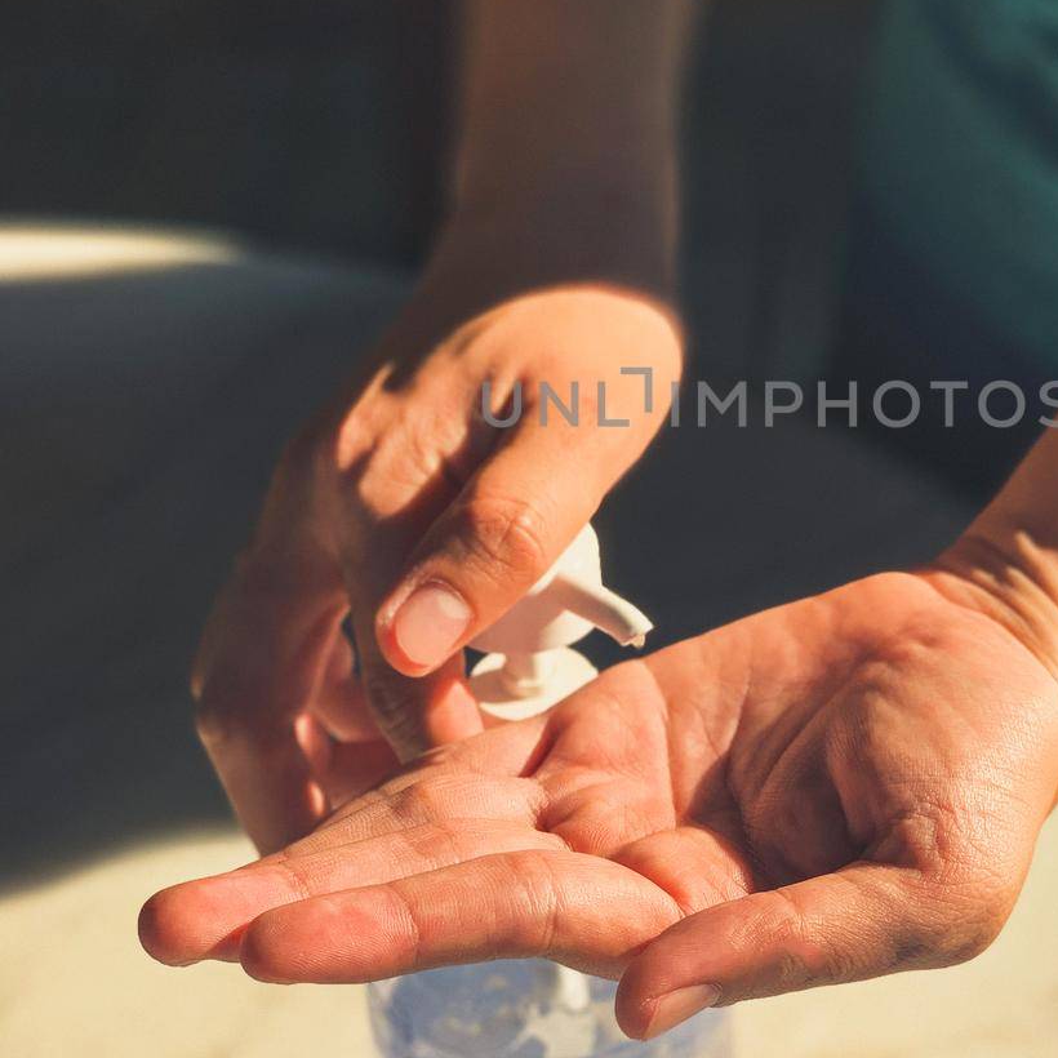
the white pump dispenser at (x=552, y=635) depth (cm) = 57.1
